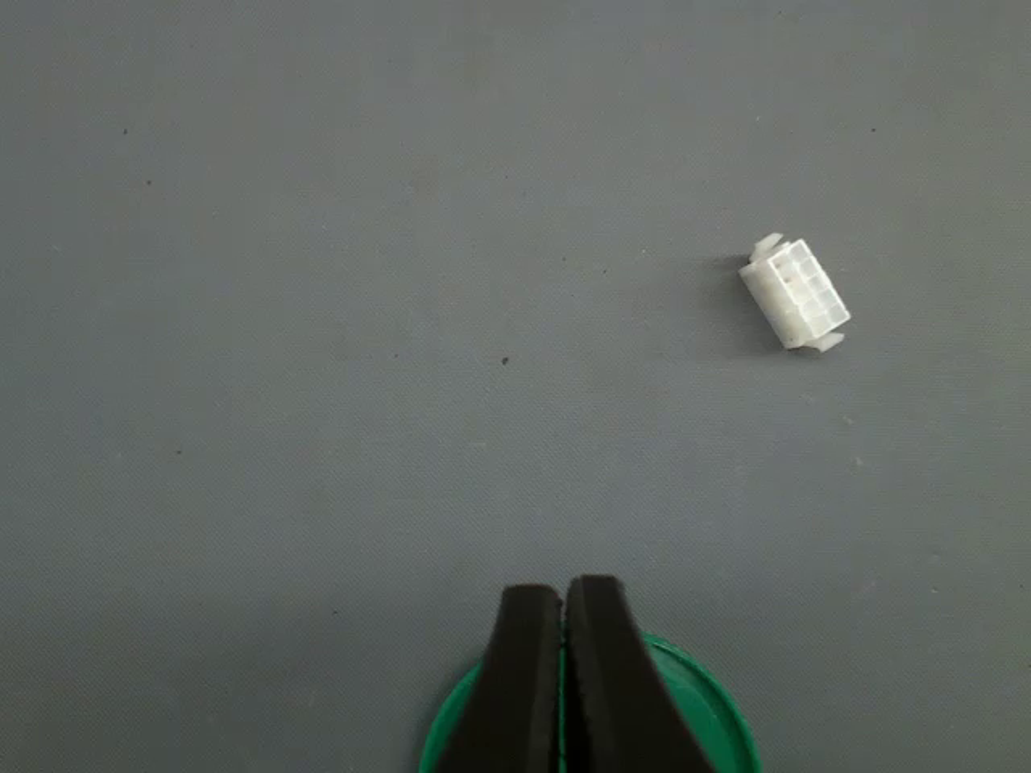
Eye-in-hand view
The longest measurement of the terminal at (796,297) is around 0.032m.
From the lens, the lid at (709,725) is about 0.254m away.
The terminal at (796,297) has a depth from the camera of 0.237m.
